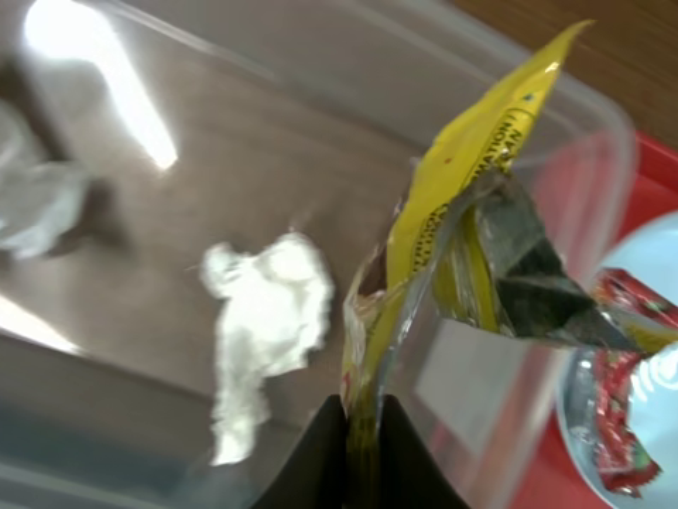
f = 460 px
| the spot at [654, 78] z distance from camera | 25.8 centimetres |
| range the spot at [26, 314] to the spot at [654, 78] | 35.7 centimetres |
| distance camera to the spot at [4, 351] | 21.7 centimetres |
